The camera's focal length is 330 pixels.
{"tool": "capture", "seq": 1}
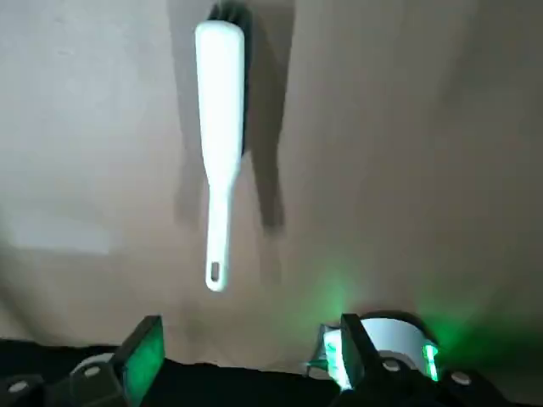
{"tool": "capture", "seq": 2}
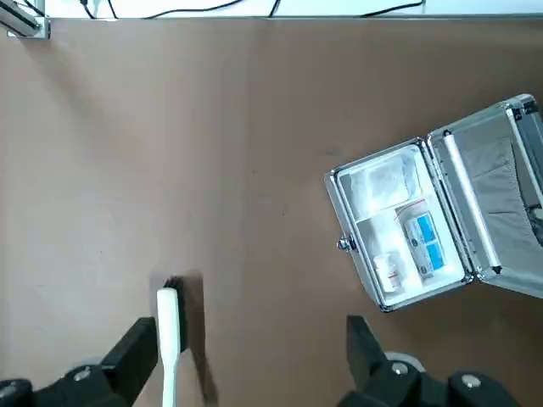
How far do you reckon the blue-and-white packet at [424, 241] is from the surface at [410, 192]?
About 8.8 centimetres.
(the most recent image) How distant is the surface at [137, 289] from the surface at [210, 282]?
About 15.3 centimetres.
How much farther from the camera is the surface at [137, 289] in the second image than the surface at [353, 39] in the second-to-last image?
38.2 centimetres.
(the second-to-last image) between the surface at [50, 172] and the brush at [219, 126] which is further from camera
The surface at [50, 172].
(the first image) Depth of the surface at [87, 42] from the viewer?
About 30.7 centimetres.
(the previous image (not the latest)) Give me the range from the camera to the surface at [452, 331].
About 53.5 centimetres.
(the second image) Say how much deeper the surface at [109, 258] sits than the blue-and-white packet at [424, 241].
About 11.5 centimetres.
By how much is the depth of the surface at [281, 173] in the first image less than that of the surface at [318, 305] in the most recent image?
27.5 centimetres.
